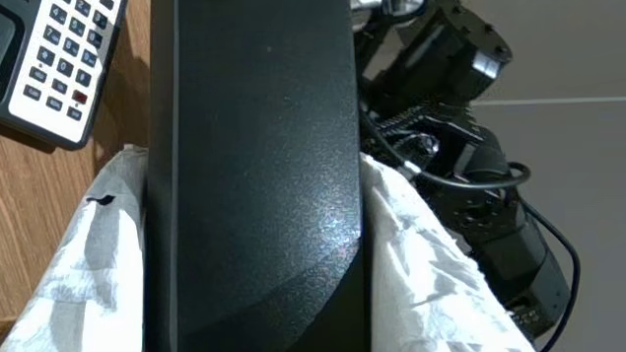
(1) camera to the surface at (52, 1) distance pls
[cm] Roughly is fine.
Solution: 41 centimeters
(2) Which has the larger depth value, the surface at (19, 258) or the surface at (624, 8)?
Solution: The surface at (624, 8)
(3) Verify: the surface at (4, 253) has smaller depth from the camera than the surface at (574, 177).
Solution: Yes
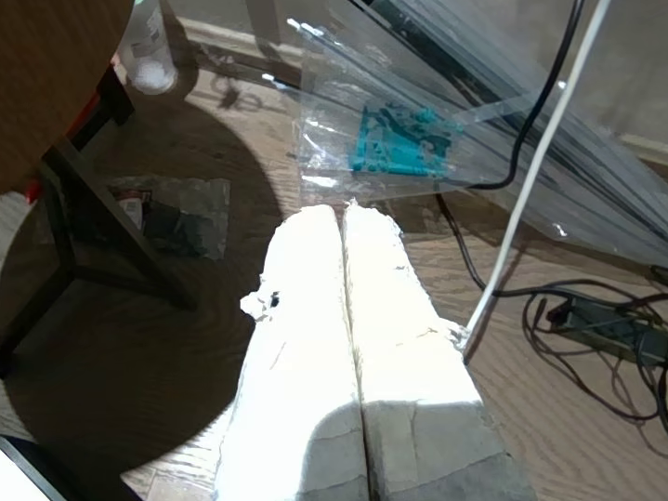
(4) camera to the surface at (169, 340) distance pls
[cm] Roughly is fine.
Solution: 68 centimeters
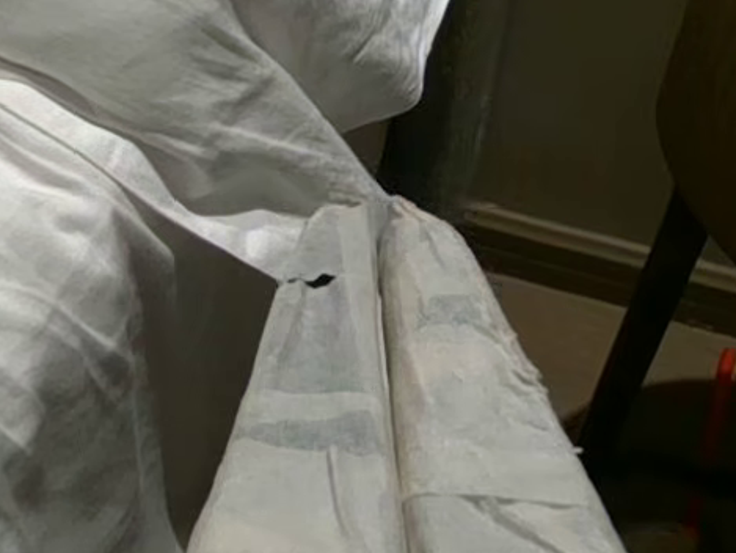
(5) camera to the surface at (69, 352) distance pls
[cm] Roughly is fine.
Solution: 28 centimeters
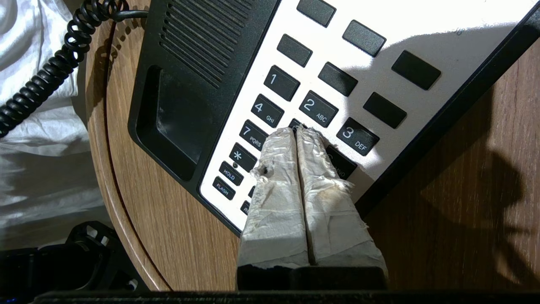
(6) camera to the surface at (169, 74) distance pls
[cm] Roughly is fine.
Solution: 15 centimeters
